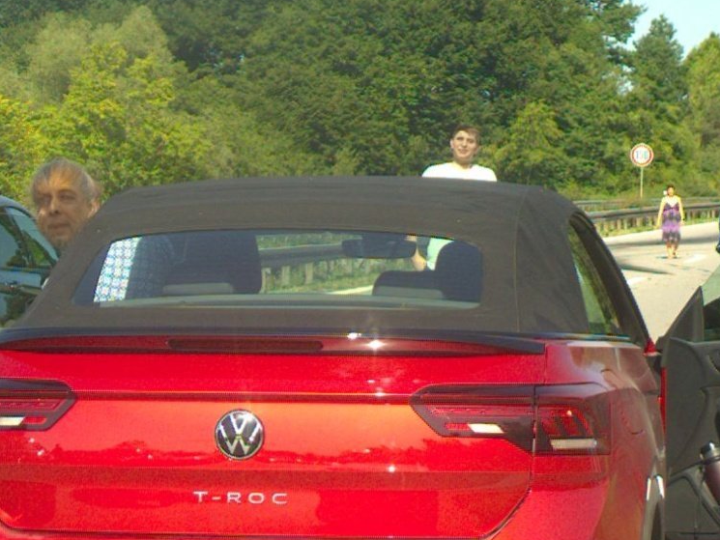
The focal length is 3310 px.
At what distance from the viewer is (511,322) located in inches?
299

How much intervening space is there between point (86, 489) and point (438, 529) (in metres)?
0.80

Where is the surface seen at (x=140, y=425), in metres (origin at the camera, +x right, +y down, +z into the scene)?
(-0.49, 0.35, 7.40)

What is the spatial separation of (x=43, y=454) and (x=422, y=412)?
876mm

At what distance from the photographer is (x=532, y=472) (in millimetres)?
7293

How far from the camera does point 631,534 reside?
24.4 feet

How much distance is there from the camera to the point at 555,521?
7.32m

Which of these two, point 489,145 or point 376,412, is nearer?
point 376,412

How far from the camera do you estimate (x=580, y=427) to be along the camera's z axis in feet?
24.2

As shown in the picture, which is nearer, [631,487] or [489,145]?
[631,487]

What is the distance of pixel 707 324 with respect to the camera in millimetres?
9888

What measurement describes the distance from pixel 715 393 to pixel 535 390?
2.39 metres

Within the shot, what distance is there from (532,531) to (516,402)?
285 millimetres

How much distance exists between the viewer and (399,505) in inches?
289

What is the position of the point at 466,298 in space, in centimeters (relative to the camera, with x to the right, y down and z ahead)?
(24, 6, 745)

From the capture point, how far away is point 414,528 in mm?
7298

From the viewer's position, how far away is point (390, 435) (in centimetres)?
730

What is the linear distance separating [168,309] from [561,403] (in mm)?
2169

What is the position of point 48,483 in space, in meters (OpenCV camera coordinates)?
(-0.70, 0.48, 7.44)

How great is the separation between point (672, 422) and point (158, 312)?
6.06 feet
